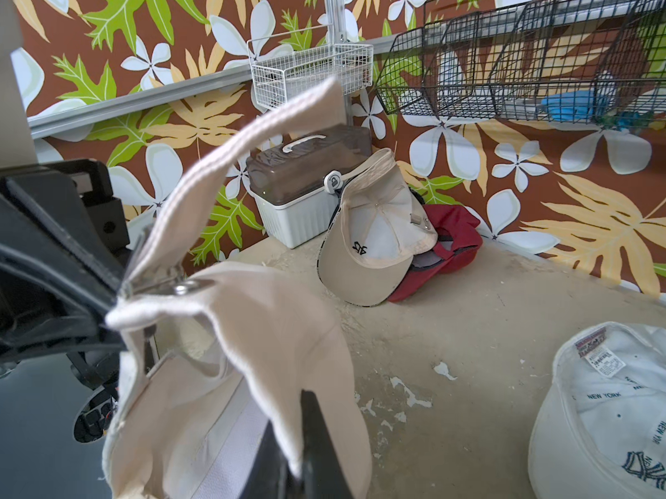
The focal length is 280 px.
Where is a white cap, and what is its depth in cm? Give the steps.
Pixel: (382, 230)
Edges: (325, 285), (410, 191)
Apparent size = √((410 - 325)² + (285 - 191)²) = 127 px
Physical size ≈ 24.2 cm
Distance = focal length · physical size / apparent size = 280 · 24.2 / 127 = 53.4 cm
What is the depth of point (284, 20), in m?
0.699
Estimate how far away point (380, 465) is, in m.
0.351
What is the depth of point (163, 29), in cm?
57.9
